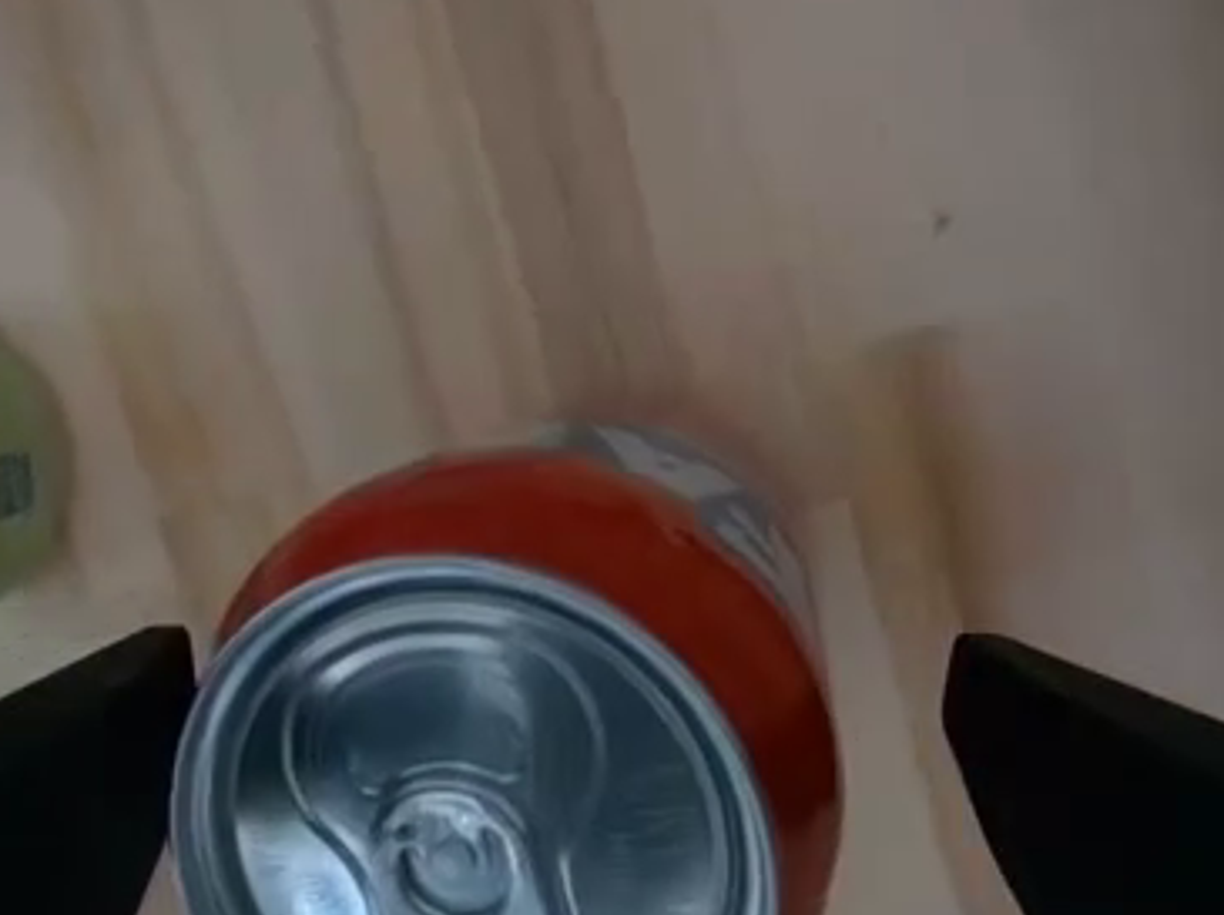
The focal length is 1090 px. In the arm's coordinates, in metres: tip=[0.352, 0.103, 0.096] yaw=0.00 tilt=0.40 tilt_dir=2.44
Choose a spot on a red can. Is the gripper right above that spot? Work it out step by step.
Red can: at (595, 504)
Where the gripper would land: (587, 685)
Offset right in the picture ≈ 0.003 m
Offset up in the picture ≈ 0.020 m
Picture right, in the arm's axes = (cos(yaw), sin(yaw)) = (cos(0.00), sin(0.00)) = (1.000, 0.000)
Picture up, in the arm's axes = (-sin(yaw), cos(yaw)) = (0.000, 1.000)
Move = offset right × picture right + offset up × picture up = 0.003 × (1.000, 0.000) + 0.020 × (0.000, 1.000) = (0.003, 0.020) m
Goal = tip + move = (0.352, 0.103) + (0.003, 0.020) = (0.355, 0.123) m
Length of the move = √(0.003² + 0.020²) = 0.02022 m
Lined up (within 0.02 m)? 0.02022 ≥ 0.02, so no
